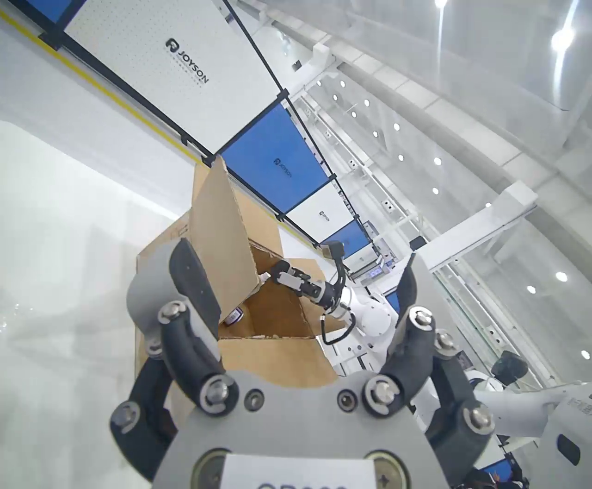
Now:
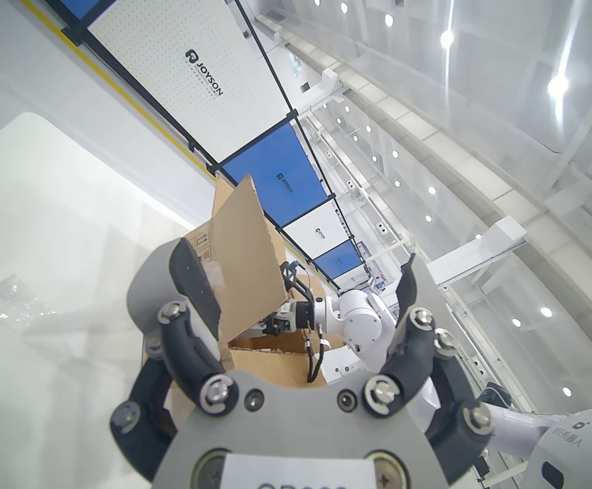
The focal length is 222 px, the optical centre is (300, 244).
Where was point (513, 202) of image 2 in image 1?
[522, 166]
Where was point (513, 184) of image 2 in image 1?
[521, 147]
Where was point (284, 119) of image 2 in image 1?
[275, 101]
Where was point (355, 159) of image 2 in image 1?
[356, 137]
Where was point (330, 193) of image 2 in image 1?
[331, 174]
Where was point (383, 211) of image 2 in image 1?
[388, 188]
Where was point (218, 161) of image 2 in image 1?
[213, 152]
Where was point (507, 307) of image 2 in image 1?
[521, 274]
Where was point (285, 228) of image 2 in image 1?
[288, 214]
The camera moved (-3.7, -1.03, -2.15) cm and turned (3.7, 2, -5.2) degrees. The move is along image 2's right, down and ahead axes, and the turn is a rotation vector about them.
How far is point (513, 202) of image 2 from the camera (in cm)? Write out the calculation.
In image 1: (522, 166)
Lens distortion: too large to triangulate
Estimated depth ≈ 435.9 cm
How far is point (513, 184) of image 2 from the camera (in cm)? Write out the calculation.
In image 1: (521, 147)
Lens distortion: too large to triangulate
Estimated depth ≈ 442.9 cm
